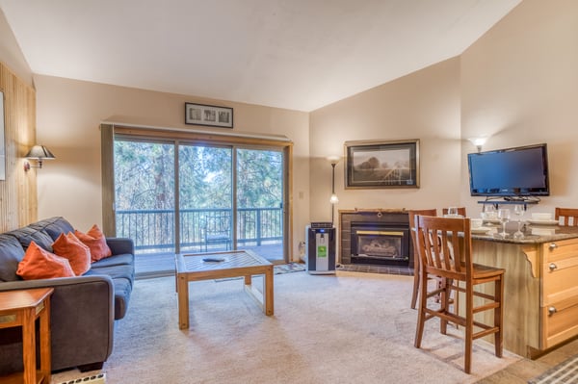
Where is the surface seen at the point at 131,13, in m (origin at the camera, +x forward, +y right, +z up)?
(2.72, -1.47, 1.67)

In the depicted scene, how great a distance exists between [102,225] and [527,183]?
5.12 meters

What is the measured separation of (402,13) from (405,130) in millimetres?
1807

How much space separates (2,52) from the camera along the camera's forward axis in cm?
271

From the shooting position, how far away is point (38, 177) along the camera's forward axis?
3.42 metres

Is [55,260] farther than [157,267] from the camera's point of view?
No

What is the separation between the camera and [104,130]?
3670 millimetres

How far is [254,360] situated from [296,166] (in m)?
3.38

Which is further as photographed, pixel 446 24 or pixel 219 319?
pixel 446 24

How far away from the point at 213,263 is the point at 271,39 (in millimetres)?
2514

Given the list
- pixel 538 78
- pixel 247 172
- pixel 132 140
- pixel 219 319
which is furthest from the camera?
pixel 247 172

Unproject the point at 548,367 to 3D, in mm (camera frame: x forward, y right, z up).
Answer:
(2000, 1785, -1205)

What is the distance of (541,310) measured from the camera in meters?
2.06

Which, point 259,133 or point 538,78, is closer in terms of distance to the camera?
point 538,78

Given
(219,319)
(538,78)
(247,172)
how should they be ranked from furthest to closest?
(247,172) → (538,78) → (219,319)

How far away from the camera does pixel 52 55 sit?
3.16 metres

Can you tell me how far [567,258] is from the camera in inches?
86.4

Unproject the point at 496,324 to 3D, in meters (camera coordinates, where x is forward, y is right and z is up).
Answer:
(2.10, 1.50, -0.96)

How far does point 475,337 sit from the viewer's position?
1950 mm

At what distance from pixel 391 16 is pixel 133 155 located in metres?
3.64

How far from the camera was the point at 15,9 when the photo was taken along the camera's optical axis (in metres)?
2.66

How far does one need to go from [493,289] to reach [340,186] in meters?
2.79

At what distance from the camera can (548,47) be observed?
3.19 m
